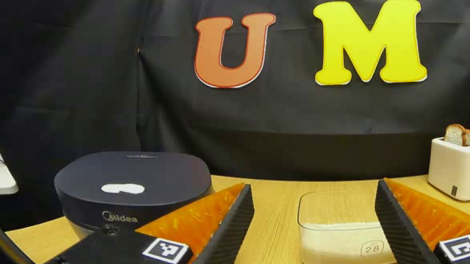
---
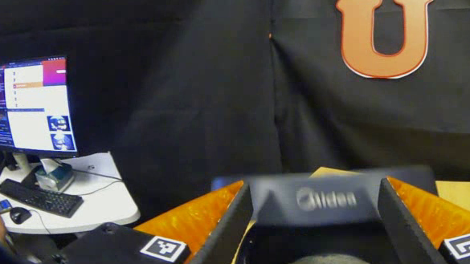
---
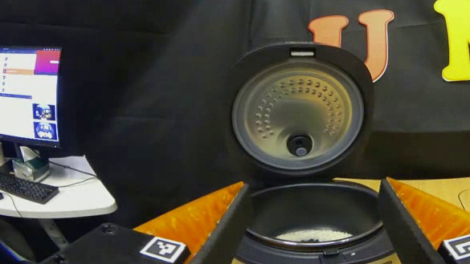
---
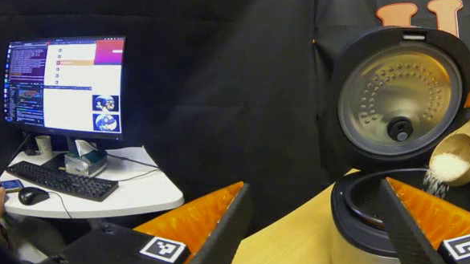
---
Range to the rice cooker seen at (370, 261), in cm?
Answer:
20.9
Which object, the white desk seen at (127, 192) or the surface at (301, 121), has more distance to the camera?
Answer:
surface at (301, 121)
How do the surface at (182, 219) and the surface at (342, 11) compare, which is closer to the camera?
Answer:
surface at (182, 219)
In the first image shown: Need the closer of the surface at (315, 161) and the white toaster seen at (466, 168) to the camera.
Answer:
white toaster seen at (466, 168)
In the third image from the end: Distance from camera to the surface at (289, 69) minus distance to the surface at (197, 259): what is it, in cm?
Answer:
78.6
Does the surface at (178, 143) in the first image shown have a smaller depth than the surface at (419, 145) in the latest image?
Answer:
no
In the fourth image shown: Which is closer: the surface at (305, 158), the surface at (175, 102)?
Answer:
surface at (175, 102)
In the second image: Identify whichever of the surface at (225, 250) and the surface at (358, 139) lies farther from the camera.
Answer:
surface at (358, 139)
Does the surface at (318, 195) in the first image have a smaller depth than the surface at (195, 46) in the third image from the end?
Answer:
yes
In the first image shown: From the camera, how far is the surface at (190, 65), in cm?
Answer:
92.1
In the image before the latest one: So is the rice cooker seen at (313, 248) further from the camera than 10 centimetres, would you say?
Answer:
yes
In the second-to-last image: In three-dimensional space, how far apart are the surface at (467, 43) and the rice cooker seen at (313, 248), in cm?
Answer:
70.0
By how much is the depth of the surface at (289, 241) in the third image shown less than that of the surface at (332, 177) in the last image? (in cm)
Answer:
74.6
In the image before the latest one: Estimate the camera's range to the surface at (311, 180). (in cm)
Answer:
40.6
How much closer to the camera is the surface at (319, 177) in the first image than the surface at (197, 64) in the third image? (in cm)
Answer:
18.1
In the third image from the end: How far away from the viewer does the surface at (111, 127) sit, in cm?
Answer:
80.0
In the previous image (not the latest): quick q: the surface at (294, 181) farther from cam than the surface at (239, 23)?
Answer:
no
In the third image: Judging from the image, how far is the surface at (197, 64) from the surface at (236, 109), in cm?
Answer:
64.4
